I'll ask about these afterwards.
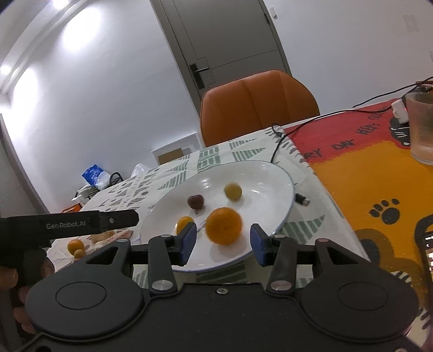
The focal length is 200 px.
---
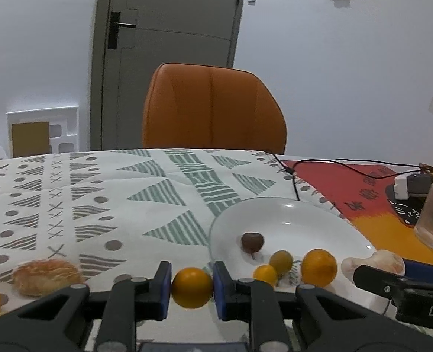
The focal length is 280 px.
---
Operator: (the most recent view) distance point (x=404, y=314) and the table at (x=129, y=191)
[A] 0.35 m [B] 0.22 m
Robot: [A]
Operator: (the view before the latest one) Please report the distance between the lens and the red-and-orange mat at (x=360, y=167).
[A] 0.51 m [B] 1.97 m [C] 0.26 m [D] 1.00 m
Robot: [C]
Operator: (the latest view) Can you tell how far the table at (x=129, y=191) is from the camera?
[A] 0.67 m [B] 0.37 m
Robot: [B]
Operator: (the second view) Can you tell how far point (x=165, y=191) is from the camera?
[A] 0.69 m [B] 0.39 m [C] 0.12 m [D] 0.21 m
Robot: [B]
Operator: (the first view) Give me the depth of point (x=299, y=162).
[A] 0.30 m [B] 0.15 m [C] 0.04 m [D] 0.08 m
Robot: [A]
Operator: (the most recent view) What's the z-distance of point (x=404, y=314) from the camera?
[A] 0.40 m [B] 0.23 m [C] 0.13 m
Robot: [C]
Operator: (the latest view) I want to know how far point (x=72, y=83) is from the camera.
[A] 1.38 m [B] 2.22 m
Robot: [A]
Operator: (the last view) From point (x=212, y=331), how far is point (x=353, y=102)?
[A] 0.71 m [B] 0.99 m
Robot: [B]
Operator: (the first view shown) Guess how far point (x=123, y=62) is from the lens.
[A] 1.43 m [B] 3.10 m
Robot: [A]
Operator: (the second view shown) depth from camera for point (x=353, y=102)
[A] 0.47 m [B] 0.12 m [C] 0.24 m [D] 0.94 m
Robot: [D]
